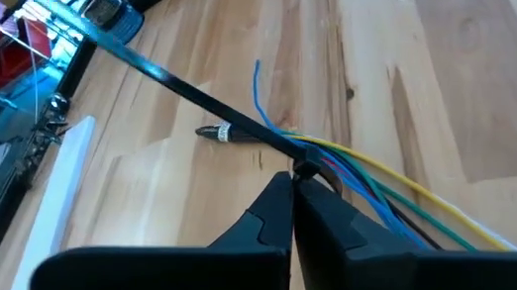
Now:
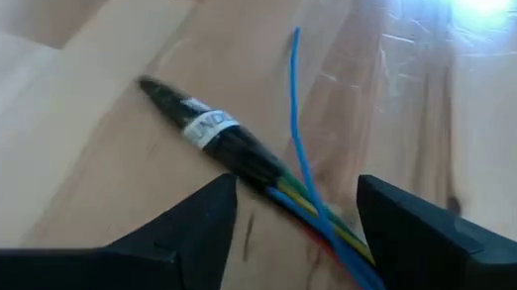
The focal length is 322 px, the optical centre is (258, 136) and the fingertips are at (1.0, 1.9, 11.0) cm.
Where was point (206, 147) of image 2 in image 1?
[228, 139]
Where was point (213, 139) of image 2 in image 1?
[230, 134]
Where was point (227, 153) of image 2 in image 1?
[237, 136]
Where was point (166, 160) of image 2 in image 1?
[220, 155]
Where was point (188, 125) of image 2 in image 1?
[218, 135]
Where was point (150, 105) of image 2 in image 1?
[206, 138]
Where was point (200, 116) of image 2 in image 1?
[219, 129]
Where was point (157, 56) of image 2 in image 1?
[203, 116]
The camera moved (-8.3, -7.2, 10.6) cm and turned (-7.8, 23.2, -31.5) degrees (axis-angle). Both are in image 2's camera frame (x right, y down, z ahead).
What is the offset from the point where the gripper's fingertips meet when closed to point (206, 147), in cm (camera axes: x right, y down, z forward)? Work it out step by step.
Same point in image 1: (228, 139)
Lens distortion: small
Corrected for the turn = (228, 139) rotated by (7.8, -23.2, 31.5) degrees = (105, 37)
Shift in y = 37 - 147 = -110 px
Pixels from centre = 37 - 136 = -99 px
Depth = (focal length * move down - pixels from centre * move ahead) / shift = (322 * (-7.2) - (-99) * 10.6) / (-110) = (-2318.4 - (-1049.4)) / (-110) = -1269 / (-110) = 11.5 cm
Right of the camera = (x - centre x) * depth / focal length = (206 - 258) * 11.5 / 322 = -1.9 cm
Down from the camera = (y - centre y) * depth / focal length = (147 - 136) * 11.5 / 322 = 0.4 cm
From the fingertips = (right, down, depth) - fingertips = (-1.9, 0.4, 11.5) - (1.0, 1.9, 11.0) = (-2.9, -1.5, 0.5) cm
Between the fingers? maybe
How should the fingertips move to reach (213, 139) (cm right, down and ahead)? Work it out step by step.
Same point in image 1: (230, 134)
Lens distortion: small
Corrected for the turn = (230, 134) rotated by (7.8, -23.2, 31.5) degrees = (111, 33)
Shift in y = 33 - 139 = -106 px
Pixels from centre = 33 - 136 = -103 px
Depth = (focal length * move down - pixels from centre * move ahead) / shift = (322 * (-7.2) - (-103) * 10.6) / (-106) = (-2318.4 - (-1091.8)) / (-106) = -1226.6 / (-106) = 11.6 cm
Right of the camera = (x - centre x) * depth / focal length = (213 - 258) * 11.6 / 322 = -1.6 cm
Down from the camera = (y - centre y) * depth / focal length = (139 - 136) * 11.6 / 322 = 0.1 cm
From the fingertips = (right, down, depth) - fingertips = (-1.6, 0.1, 11.6) - (1.0, 1.9, 11.0) = (-2.6, -1.8, 0.6) cm
Between the fingers? maybe
